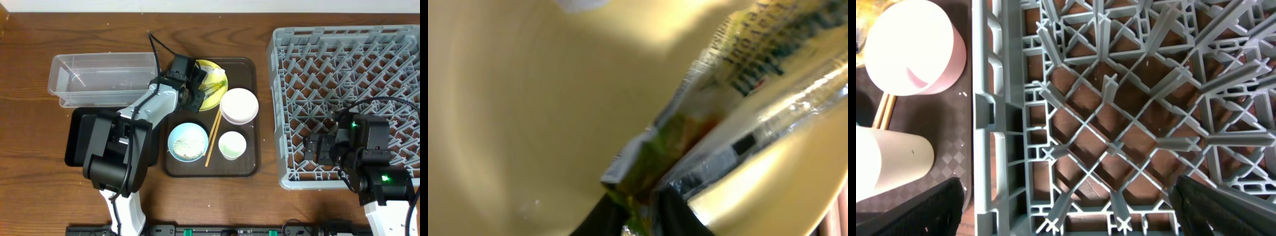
- depth at the white bowl near [912, 49] (inches): 11.7
- depth at point [1160, 156] (inches): 9.4
- depth at point [1207, 182] (inches): 8.6
- depth at point [1078, 213] (inches): 9.1
